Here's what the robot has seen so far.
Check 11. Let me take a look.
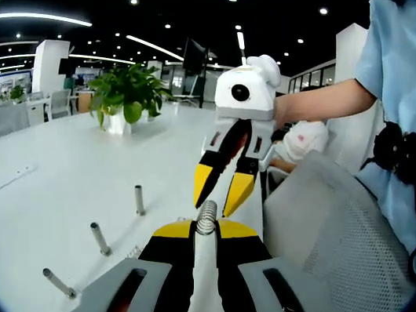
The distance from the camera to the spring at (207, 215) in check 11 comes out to 12.7 centimetres.
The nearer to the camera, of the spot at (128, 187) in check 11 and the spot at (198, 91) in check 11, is the spot at (128, 187) in check 11.
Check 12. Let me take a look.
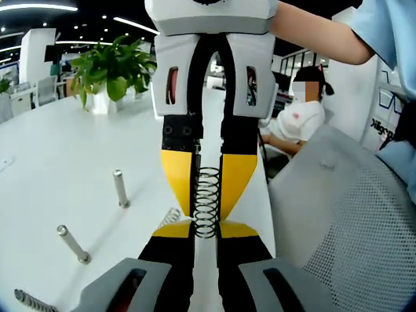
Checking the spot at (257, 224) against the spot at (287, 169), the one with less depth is the spot at (257, 224).
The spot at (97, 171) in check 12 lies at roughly 25.7 centimetres from the camera.
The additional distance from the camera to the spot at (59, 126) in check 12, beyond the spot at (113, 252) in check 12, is 24.4 centimetres.
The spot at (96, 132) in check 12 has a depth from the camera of 38.9 centimetres.
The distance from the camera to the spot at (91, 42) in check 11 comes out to 361.2 centimetres.
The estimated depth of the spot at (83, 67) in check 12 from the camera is 42.2 centimetres.
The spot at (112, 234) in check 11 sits 20.5 centimetres from the camera.
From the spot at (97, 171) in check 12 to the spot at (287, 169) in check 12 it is 35.2 centimetres.
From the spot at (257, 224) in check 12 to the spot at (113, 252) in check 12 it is 19.3 centimetres.
